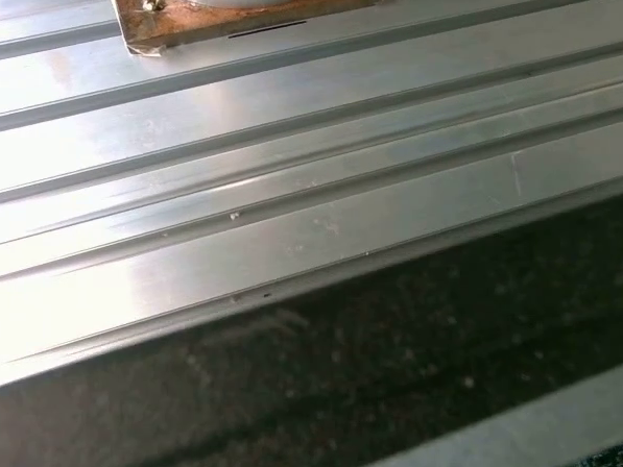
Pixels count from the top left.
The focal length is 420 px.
### Give me the range from the camera to pixel [229, 72]. A rough figure will do. Spell it out.
Twenty-one centimetres.

### What depth would a depth sensor at the camera report for pixel [568, 39]? A rough figure will do. Spell it out.
Twenty-four centimetres.

### Give the depth of pixel [198, 13] relative to the camera. A rough figure will do. Spell it out.
Twenty-two centimetres.

### Distance of pixel [90, 28] from the lens? A rough figure will do. Spell it out.
Twenty-one centimetres.

### Please verify whether the lens is less than 50 centimetres from pixel [212, 22].
Yes.

### Can you tell how far pixel [375, 35] is from the camera? A rough figure will do. Spell it out.
Twenty-three centimetres.

